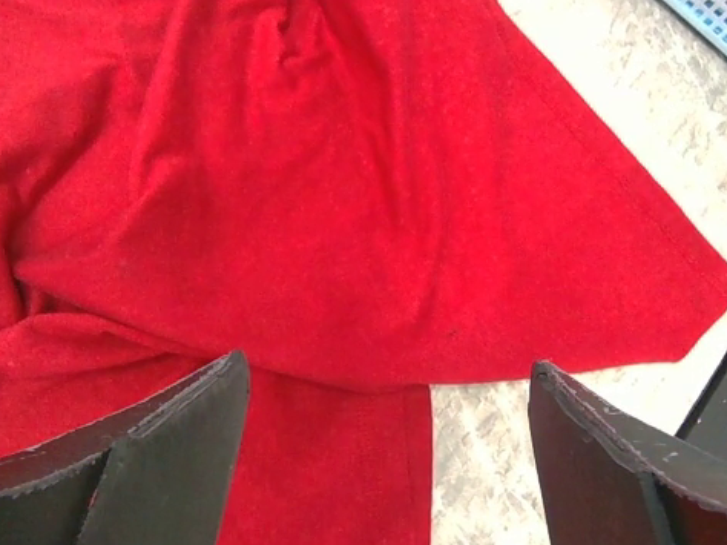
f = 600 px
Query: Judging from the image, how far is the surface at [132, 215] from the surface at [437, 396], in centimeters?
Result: 19.6
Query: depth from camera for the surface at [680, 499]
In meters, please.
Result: 0.063
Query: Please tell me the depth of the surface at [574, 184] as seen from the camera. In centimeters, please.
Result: 41.3
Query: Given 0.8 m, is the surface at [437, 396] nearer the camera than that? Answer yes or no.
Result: yes
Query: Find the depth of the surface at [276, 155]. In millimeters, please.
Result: 369
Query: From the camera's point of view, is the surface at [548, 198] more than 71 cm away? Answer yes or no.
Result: no
